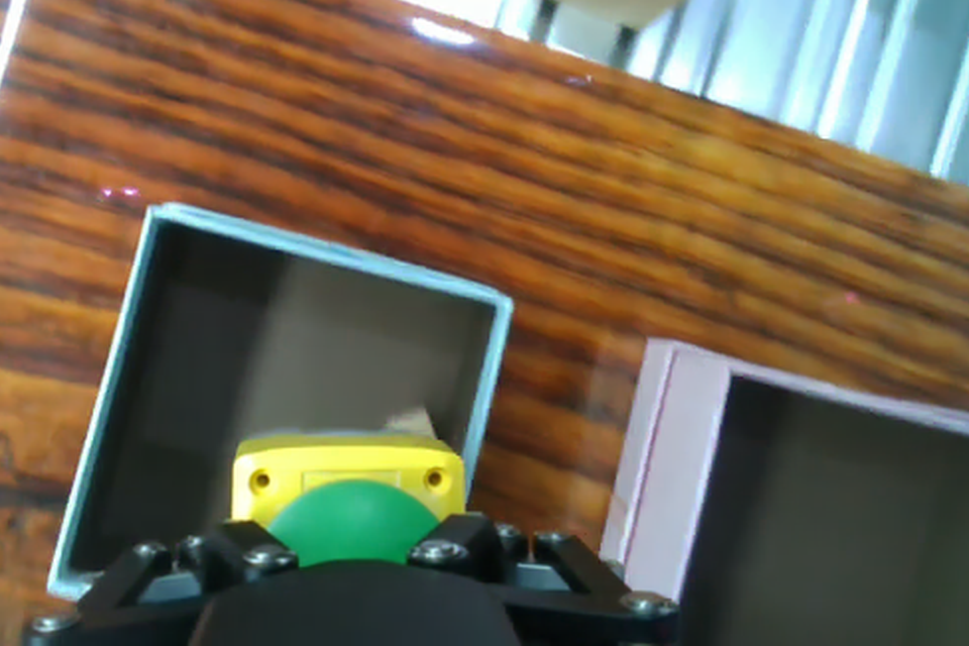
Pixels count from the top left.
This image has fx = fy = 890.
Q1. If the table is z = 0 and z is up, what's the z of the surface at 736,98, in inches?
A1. approximately 0.0 in

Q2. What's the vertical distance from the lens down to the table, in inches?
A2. approximately 16.2 in

